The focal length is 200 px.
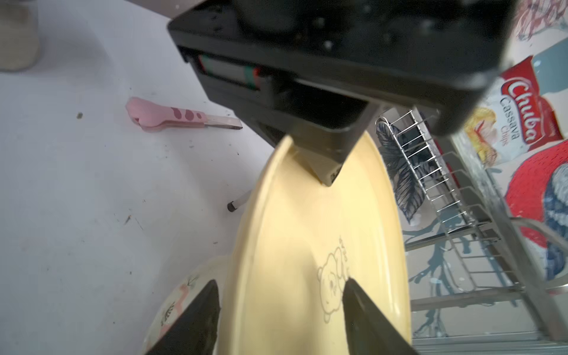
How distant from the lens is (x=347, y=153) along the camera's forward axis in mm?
72

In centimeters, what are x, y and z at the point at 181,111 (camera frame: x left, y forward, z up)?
(16.9, 33.2, 9.8)

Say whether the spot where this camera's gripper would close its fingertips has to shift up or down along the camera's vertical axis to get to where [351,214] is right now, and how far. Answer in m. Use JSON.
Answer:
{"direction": "up", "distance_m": 0.021}

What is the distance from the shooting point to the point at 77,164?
0.215 meters

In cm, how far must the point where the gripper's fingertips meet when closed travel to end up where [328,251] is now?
4.4

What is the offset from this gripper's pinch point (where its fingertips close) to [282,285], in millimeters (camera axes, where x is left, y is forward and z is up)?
(-1, -5, 4)

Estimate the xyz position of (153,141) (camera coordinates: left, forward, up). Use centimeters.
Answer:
(19.1, 29.4, 4.6)

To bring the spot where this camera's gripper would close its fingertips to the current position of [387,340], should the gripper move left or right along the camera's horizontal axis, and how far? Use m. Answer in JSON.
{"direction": "right", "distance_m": 0.033}

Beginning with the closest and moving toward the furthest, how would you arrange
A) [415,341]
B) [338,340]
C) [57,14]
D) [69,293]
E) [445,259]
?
[338,340]
[69,293]
[57,14]
[445,259]
[415,341]

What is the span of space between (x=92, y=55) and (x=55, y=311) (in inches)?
11.58

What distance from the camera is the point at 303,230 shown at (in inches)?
4.35

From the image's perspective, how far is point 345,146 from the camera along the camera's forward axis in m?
0.067

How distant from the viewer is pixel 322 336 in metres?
0.105

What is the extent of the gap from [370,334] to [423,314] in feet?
2.860

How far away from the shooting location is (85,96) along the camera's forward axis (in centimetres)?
24.8

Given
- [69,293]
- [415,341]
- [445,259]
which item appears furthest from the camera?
[415,341]

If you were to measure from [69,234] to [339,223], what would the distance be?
249mm

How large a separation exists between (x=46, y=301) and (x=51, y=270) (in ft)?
0.074

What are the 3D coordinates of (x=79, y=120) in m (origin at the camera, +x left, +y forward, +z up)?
(0.238, 0.233, 0.060)

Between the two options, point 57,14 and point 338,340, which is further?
point 57,14

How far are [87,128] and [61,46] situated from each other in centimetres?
11.0

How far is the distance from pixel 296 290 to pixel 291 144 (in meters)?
0.066

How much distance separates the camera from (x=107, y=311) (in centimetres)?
18.8

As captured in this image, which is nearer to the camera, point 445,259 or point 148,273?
point 148,273

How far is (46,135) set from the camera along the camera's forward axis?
20.5 cm

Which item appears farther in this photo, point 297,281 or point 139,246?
point 139,246

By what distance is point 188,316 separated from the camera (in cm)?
7.0
